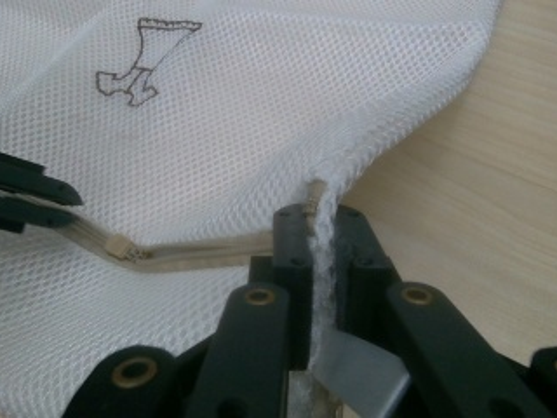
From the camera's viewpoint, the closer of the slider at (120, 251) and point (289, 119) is the slider at (120, 251).
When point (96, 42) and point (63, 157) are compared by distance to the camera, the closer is point (63, 157).
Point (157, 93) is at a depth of 22.9 centimeters.
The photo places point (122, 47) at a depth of 24.8 centimeters.
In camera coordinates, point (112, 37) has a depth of 25.2 centimeters.
